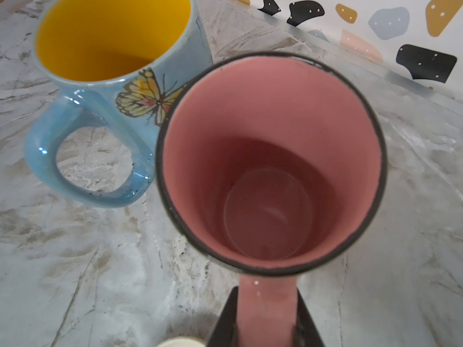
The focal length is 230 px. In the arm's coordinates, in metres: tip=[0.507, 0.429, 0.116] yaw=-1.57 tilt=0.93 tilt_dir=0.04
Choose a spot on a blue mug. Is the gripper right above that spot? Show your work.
Blue mug: at (113, 36)
Spot straight below the gripper: (262, 298)
Error right in the image ≈ -0.096 m
Error up in the image ≈ 0.143 m
Image right, in the arm's axes = (cos(yaw), sin(yaw)) = (cos(-1.57), sin(-1.57)) = (0.001, -1.000)
Image up, in the arm's axes = (-sin(yaw), cos(yaw)) = (1.000, 0.001)
Move = error right × image right + error up × image up = -0.096 × (0.001, -1.000) + 0.143 × (1.000, 0.001) = (0.143, 0.096) m
New position = tip + move = (0.507, 0.429) + (0.143, 0.096) = (0.650, 0.525) m
Distance to move = √(0.143² + 0.096²) = 0.172 m
Lined up (within 0.02 m)? 0.172 ≥ 0.02, so no
